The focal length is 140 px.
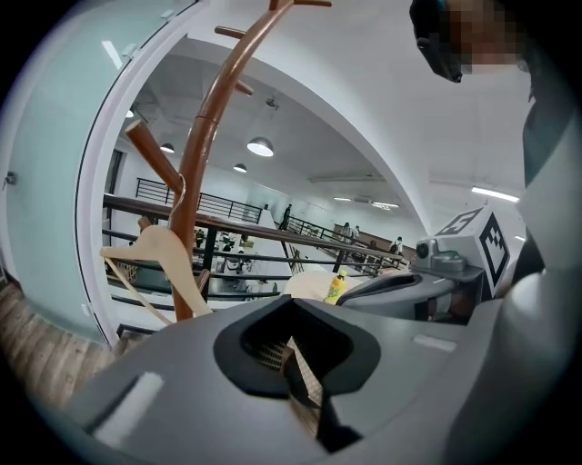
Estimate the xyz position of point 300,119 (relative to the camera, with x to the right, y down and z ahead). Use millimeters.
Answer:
(234, -2687, 2773)

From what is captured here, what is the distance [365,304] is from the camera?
92 mm

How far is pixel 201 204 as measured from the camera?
545.9 cm

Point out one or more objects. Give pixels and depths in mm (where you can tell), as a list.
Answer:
- brown wooden coat rack (206, 136): 138 mm
- pale wooden clothes hanger (164, 260)

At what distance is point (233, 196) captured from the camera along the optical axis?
5.985 meters

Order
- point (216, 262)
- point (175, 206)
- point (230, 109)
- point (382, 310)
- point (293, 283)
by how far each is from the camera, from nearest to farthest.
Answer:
point (382, 310), point (175, 206), point (293, 283), point (230, 109), point (216, 262)

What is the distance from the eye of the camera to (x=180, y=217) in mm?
146

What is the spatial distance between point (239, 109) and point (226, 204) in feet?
13.210

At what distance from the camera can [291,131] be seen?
11.022ft

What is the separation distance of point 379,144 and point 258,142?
76.57 inches

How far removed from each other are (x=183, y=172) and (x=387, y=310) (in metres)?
0.251

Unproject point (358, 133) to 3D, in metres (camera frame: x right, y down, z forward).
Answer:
(0.707, -1.018, 1.166)

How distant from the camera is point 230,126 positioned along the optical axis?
3704mm

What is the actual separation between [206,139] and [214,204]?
6583mm

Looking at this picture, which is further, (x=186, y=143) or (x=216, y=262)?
(x=216, y=262)

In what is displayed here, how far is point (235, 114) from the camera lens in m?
3.068

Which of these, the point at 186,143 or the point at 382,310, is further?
the point at 186,143

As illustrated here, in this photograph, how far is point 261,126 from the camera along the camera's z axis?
3452 millimetres
